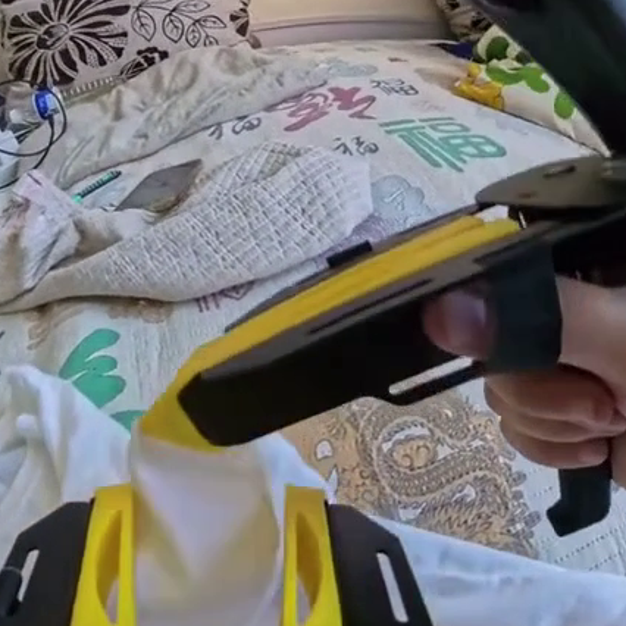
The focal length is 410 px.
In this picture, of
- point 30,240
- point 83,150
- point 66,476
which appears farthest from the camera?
point 83,150

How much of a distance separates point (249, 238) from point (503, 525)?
0.931ft

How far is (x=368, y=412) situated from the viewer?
26.7 cm

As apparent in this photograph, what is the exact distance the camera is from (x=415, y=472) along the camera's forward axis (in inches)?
9.21

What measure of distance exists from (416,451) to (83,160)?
0.649m

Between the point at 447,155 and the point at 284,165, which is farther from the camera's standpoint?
the point at 447,155

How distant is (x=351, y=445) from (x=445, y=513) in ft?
0.230

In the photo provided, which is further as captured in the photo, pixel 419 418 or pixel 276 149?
pixel 276 149

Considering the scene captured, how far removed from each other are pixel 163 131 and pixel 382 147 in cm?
33.5

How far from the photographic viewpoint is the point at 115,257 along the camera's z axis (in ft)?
1.100

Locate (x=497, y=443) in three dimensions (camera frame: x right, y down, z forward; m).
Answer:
(0.120, 0.072, 0.247)

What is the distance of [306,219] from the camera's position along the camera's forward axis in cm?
37.2

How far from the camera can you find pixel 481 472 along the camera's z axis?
0.233 meters

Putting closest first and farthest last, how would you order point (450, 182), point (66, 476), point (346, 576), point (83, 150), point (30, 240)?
point (346, 576) < point (66, 476) < point (30, 240) < point (450, 182) < point (83, 150)

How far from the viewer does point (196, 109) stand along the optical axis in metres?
0.648

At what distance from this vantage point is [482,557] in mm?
191

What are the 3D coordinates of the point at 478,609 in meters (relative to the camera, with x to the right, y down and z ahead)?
(0.097, 0.141, 0.172)

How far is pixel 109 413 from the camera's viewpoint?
0.273 m

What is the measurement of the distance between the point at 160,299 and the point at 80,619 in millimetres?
319

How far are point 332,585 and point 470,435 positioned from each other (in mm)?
203

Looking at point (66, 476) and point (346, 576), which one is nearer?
point (346, 576)

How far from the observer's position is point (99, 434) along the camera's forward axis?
0.787 feet

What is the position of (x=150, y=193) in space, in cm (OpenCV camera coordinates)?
(-18.7, -15.8, 49.3)
